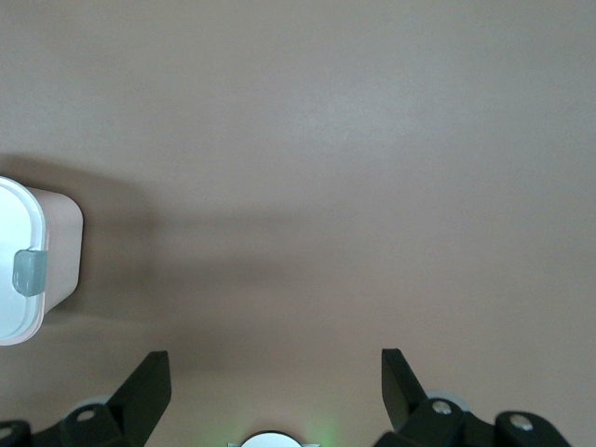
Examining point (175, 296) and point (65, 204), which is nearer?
point (65, 204)

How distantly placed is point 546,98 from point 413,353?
1.644 ft

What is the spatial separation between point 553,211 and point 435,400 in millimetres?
663

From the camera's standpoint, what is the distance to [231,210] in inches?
24.95

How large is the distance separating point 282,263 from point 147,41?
1.422 ft

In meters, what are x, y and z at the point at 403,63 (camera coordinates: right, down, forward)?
(0.169, -0.263, 0.585)

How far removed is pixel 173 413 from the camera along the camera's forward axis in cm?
71.1

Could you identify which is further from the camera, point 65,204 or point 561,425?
point 561,425

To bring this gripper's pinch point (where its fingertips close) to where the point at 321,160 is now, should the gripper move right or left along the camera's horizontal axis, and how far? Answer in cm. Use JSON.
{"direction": "right", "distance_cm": 4.8}

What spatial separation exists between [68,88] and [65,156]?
114mm

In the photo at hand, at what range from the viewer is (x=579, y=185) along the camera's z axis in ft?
2.024

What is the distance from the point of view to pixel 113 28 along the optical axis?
58.1 centimetres

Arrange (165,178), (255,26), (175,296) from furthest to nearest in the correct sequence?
(175,296) > (165,178) > (255,26)

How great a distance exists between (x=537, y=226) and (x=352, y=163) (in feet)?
1.143

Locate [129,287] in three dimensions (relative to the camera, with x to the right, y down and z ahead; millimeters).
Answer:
(-315, 115, 662)

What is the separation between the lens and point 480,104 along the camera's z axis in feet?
1.951

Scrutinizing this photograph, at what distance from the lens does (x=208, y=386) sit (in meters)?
0.698

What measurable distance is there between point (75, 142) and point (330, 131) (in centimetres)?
43.6

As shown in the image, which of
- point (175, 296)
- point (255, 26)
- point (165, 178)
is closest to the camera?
point (255, 26)

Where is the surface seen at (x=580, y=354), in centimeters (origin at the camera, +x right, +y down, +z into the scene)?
(52.9, 24.4, 67.4)

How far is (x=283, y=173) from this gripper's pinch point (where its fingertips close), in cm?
48.0

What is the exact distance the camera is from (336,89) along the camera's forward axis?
59.4 centimetres

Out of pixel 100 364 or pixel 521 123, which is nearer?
pixel 521 123

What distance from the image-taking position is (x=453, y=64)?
0.584m

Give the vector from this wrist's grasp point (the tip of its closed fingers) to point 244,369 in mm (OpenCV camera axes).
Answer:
(-96, 218, 527)

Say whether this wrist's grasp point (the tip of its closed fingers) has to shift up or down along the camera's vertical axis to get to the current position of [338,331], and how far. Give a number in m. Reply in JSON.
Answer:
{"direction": "down", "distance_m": 0.139}

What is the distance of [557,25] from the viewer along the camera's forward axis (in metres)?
0.571
